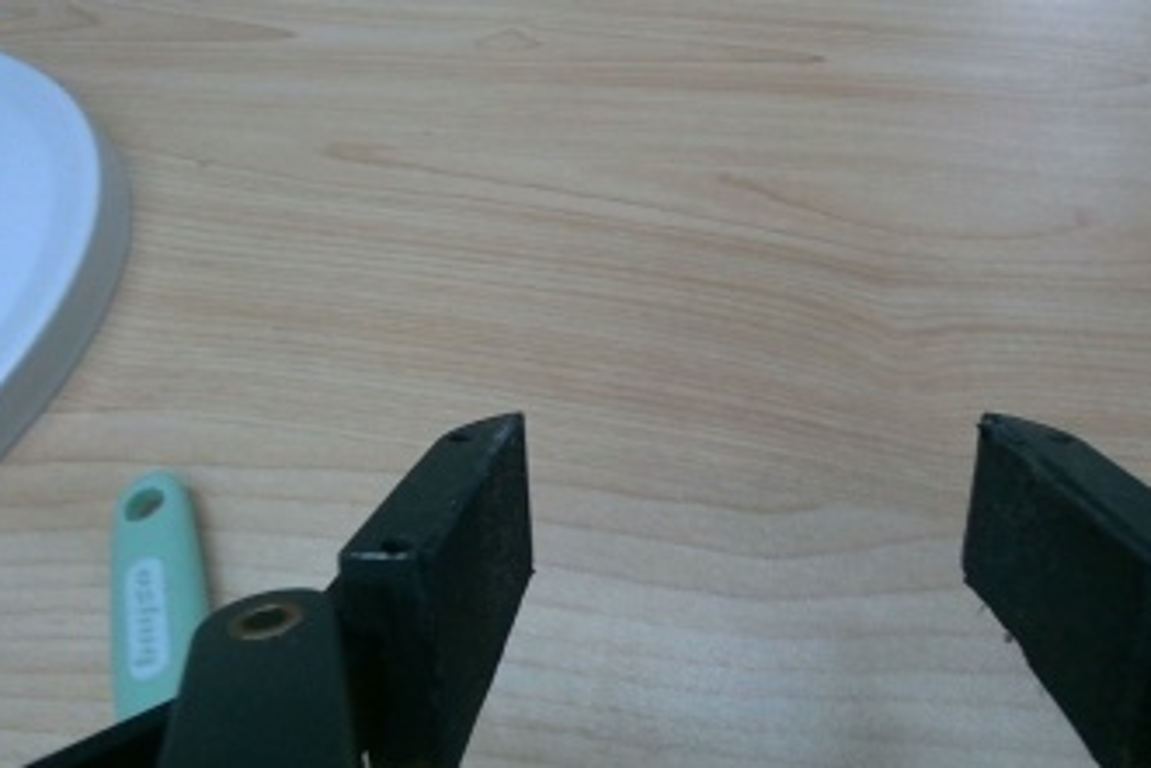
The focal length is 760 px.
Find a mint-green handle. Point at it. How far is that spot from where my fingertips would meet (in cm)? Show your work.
Where the fingertips would meet: at (747, 460), depth ≈ 11.2 cm
Mint-green handle: at (158, 578), depth ≈ 14.8 cm
Forward = object depth - fingertip depth = 14.8 - 11.2 = 3.6 cm
Right of the fingertips ≈ -11.3 cm
Down from the fingertips ≈ 2.5 cm
Distance = √(forward² + right² + down²) = √(3.6² + (-11.3)² + 2.5²) = 12.1 cm
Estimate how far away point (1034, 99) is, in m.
0.223
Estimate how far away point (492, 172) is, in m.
0.214
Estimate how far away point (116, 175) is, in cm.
21.1
